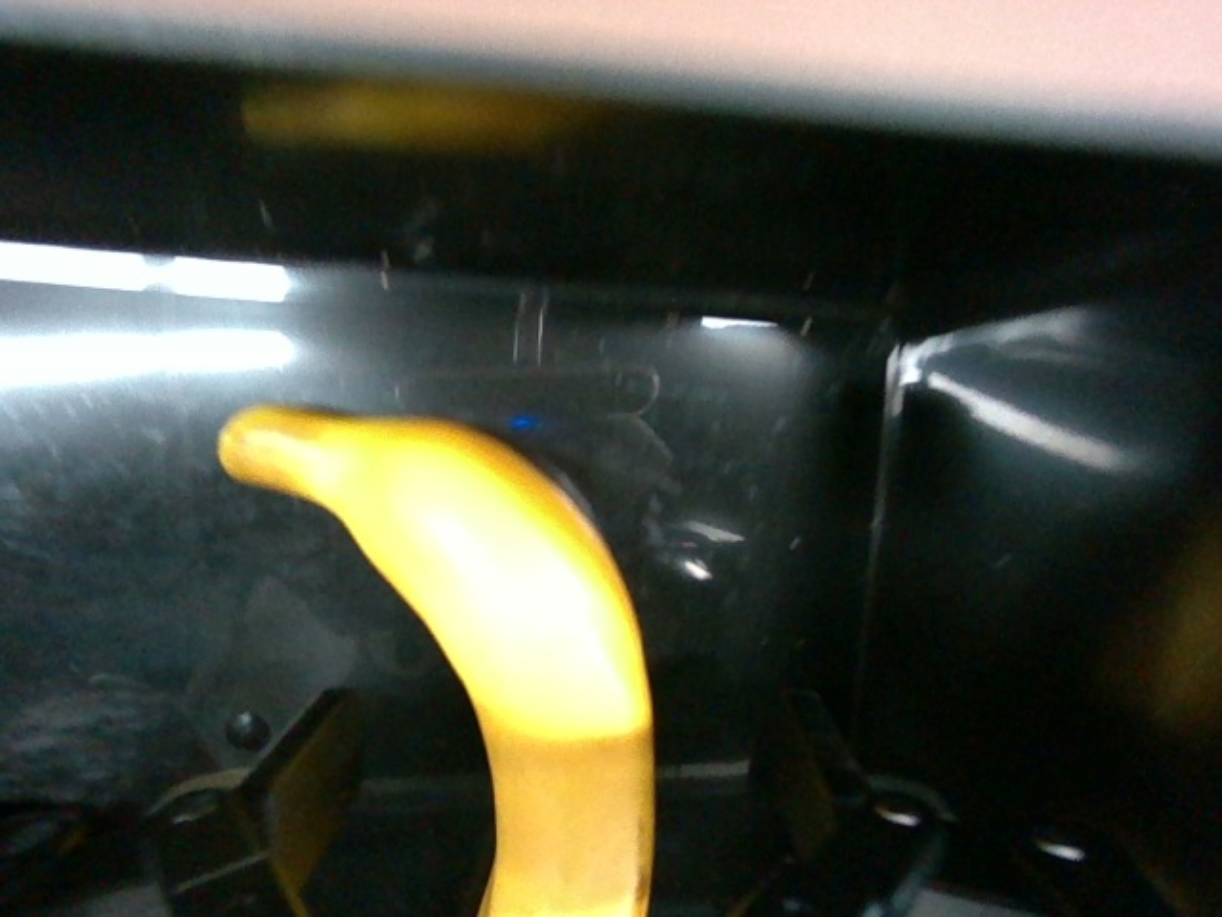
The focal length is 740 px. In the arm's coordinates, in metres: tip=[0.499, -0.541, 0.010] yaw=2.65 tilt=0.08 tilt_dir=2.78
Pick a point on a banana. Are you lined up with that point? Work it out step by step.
Banana: at (514, 629)
Going straight down, the gripper lands at: (570, 746)
Gap right in the picture ≈ -0.009 m
Gap up in the picture ≈ 0.036 m
Picture right, in the arm's axes = (cos(yaw), sin(yaw)) = (cos(2.65), sin(2.65)) = (-0.882, 0.472)
Picture up, in the arm's axes = (-sin(yaw), cos(yaw)) = (-0.472, -0.882)
Move = gap right * picture right + gap up * picture up = -0.009 * (-0.882, 0.472) + 0.036 * (-0.472, -0.882) = (-0.009, -0.036) m
New position = tip + move = (0.499, -0.541) + (-0.009, -0.036) = (0.490, -0.577) m
Length of the move = sqrt((-0.009)^2 + (-0.036)^2) = 0.037 m
Lined up (within 0.02 m)? 0.037 >= 0.02, so no
